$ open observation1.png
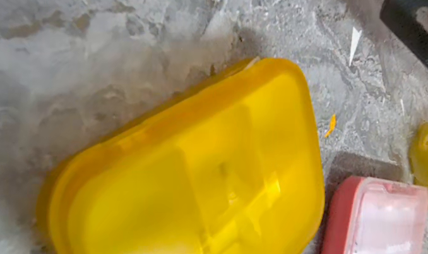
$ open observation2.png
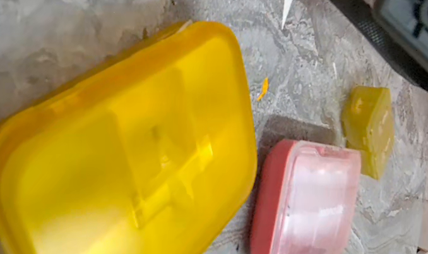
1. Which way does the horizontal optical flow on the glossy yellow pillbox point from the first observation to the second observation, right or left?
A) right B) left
B
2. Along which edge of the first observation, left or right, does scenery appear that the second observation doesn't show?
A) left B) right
A
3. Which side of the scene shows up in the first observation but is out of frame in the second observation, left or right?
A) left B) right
A
